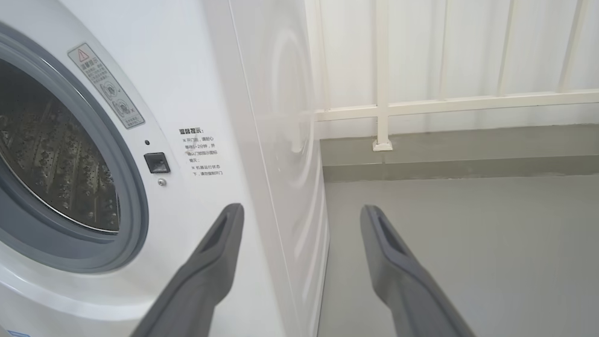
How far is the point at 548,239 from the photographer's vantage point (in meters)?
0.697

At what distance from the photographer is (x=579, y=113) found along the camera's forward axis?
0.991 metres

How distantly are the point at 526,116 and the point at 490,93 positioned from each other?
0.633 feet

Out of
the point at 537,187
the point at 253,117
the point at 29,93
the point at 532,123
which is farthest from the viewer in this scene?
the point at 532,123

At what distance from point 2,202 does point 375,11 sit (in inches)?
38.31

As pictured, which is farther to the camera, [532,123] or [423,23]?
[532,123]

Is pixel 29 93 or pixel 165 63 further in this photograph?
pixel 29 93

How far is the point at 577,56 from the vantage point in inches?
34.34

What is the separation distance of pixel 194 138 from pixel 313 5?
31.52 inches

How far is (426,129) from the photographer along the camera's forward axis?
111.4 cm

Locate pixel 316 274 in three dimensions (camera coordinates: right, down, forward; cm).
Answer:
(3.4, 21.4, 60.0)

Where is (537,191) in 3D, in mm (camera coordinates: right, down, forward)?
(685, 66, 846)

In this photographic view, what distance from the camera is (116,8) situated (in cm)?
20.5

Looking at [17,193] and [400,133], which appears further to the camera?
[400,133]

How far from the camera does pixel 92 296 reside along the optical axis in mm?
433

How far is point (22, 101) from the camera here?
46.7cm

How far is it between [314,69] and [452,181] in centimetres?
57.8

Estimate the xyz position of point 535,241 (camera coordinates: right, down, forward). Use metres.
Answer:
(0.561, 0.174, 0.700)

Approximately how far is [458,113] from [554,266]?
23.43 inches

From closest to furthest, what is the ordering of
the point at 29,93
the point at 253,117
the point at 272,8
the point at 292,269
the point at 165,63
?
the point at 165,63, the point at 253,117, the point at 272,8, the point at 292,269, the point at 29,93

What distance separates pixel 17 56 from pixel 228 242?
1.037 ft

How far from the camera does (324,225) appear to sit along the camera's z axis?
722 millimetres

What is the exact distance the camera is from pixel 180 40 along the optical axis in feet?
0.682
